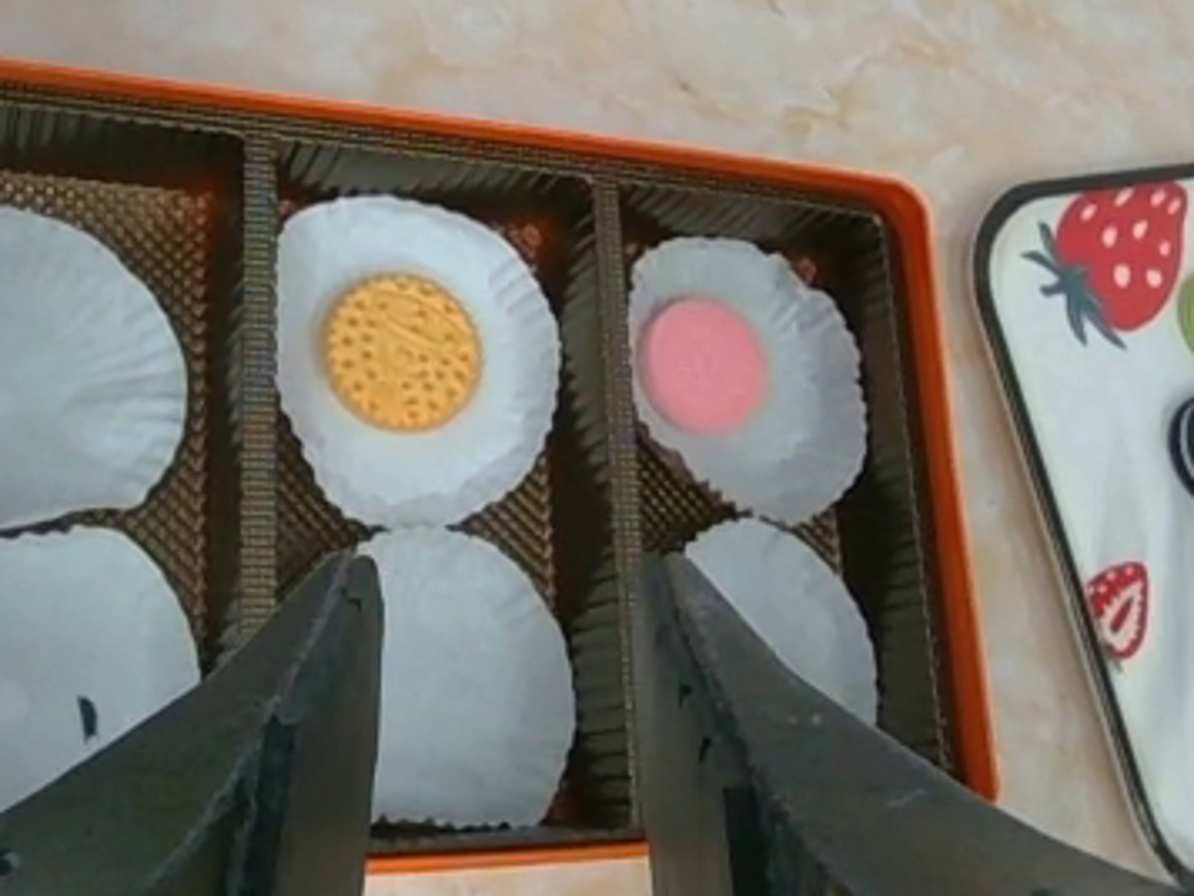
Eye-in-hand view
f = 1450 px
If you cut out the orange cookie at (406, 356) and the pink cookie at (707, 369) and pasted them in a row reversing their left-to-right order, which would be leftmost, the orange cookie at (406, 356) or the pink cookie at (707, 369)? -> the pink cookie
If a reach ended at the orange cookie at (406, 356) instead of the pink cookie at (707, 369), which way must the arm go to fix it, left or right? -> right
